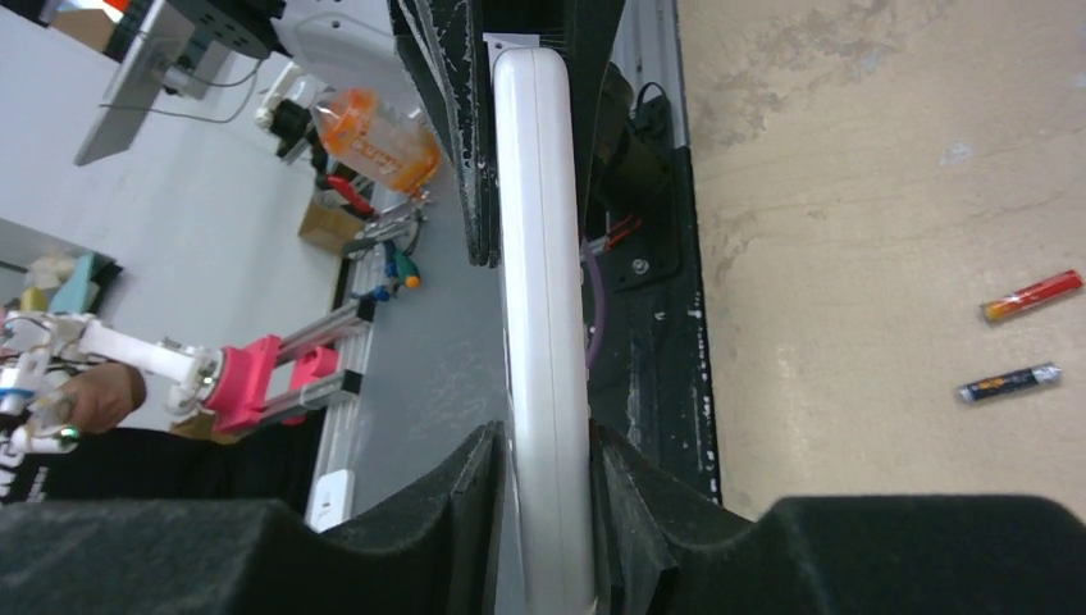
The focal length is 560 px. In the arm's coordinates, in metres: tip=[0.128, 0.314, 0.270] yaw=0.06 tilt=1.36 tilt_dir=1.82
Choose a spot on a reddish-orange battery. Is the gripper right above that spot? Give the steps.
Reddish-orange battery: pixel (996, 308)
Going straight down, the gripper lands at: (850, 511)
Error right in the image ≈ 0.100 m
Error up in the image ≈ 0.094 m
Image right, in the arm's axes = (cos(yaw), sin(yaw)) = (cos(0.06), sin(0.06)) = (0.998, 0.060)
Image up, in the arm's axes = (-sin(yaw), cos(yaw)) = (-0.060, 0.998)
Move = error right × image right + error up × image up = 0.100 × (0.998, 0.060) + 0.094 × (-0.060, 0.998) = (0.094, 0.100) m
New position = tip + move = (0.128, 0.314) + (0.094, 0.100) = (0.222, 0.414) m
Distance to move = √(0.094² + 0.100²) = 0.137 m
Lined up (within 0.02 m)? 0.137 ≥ 0.02, so no
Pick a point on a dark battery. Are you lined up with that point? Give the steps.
Dark battery: pixel (1016, 381)
Going straight down, the gripper lands at: (850, 511)
Error right in the image ≈ 0.095 m
Error up in the image ≈ 0.053 m
Image right, in the arm's axes = (cos(yaw), sin(yaw)) = (cos(0.06), sin(0.06)) = (0.998, 0.060)
Image up, in the arm's axes = (-sin(yaw), cos(yaw)) = (-0.060, 0.998)
Move = error right × image right + error up × image up = 0.095 × (0.998, 0.060) + 0.053 × (-0.060, 0.998) = (0.092, 0.059) m
New position = tip + move = (0.128, 0.314) + (0.092, 0.059) = (0.220, 0.373) m
Distance to move = √(0.092² + 0.059²) = 0.109 m
Lined up (within 0.02 m)? 0.109 ≥ 0.02, so no
